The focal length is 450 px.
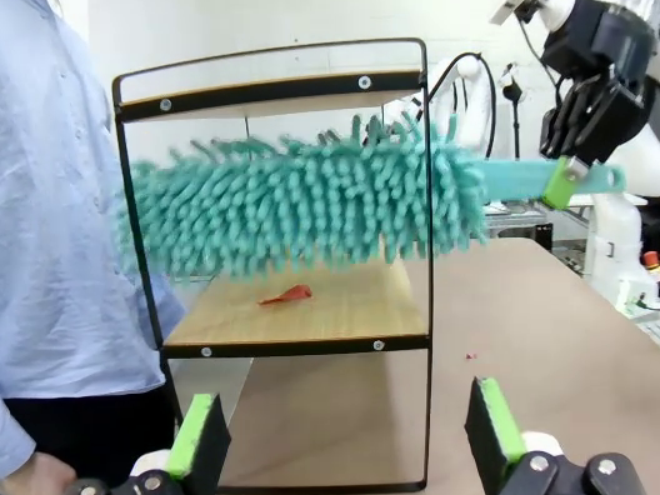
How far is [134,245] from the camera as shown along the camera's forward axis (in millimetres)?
309

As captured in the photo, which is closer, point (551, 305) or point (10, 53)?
point (10, 53)

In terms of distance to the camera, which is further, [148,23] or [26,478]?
[148,23]

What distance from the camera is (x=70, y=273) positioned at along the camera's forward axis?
0.434 meters

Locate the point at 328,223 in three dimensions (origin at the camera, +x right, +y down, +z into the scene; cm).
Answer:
(-0.1, -1.7, 31.3)

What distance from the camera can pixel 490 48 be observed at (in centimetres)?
333.9

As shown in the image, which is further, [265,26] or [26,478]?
[265,26]

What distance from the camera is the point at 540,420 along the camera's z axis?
43.3cm

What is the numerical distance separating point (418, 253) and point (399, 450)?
219 mm

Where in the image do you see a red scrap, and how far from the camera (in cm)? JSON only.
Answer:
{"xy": [288, 296], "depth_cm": 39.8}

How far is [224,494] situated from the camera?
36.7cm

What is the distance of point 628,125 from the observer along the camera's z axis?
10.71 inches

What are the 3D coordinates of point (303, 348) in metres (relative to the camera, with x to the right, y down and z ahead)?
(-0.019, 0.072, 0.319)

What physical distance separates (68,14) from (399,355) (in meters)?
1.952

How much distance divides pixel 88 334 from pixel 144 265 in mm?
204

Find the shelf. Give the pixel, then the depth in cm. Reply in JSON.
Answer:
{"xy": [348, 313], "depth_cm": 35.8}

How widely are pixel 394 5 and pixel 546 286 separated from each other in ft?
10.483

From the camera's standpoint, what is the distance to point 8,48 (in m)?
0.361

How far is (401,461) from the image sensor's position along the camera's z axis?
400mm
